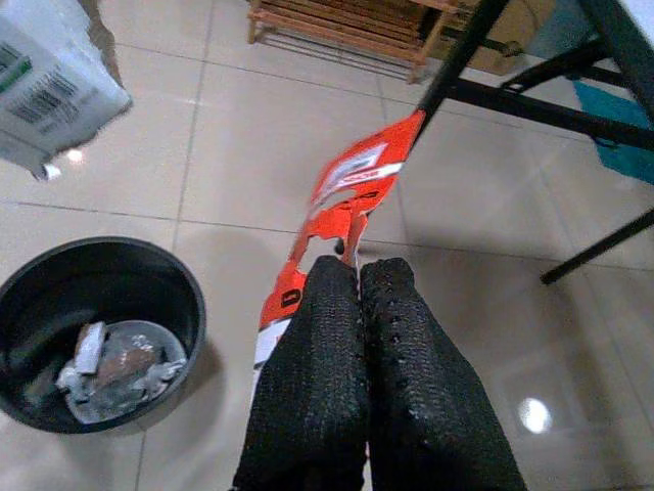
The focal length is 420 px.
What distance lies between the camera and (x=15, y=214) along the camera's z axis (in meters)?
0.78

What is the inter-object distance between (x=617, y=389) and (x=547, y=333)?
0.597 ft

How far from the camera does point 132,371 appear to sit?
25.41 inches

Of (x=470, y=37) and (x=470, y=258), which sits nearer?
(x=470, y=37)

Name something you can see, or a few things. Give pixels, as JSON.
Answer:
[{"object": "red wrapper", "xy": [342, 193]}]

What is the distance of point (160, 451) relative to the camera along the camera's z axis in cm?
64.3

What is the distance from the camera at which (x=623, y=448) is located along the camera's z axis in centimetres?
84.4

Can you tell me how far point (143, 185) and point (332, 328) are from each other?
2.982 feet

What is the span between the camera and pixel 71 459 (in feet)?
2.00

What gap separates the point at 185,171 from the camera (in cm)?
91.3

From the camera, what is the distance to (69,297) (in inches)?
23.30

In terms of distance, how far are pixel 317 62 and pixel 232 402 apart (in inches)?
37.25

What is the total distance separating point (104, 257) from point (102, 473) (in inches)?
12.85

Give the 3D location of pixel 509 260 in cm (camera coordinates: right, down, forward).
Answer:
(43.9, 4.3, 100.5)

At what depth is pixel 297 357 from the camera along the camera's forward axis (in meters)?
0.06

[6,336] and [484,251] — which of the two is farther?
[484,251]

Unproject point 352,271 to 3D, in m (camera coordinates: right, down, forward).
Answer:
(0.005, 0.006, 0.081)

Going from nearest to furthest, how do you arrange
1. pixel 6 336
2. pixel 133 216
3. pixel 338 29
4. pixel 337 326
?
pixel 337 326, pixel 6 336, pixel 133 216, pixel 338 29
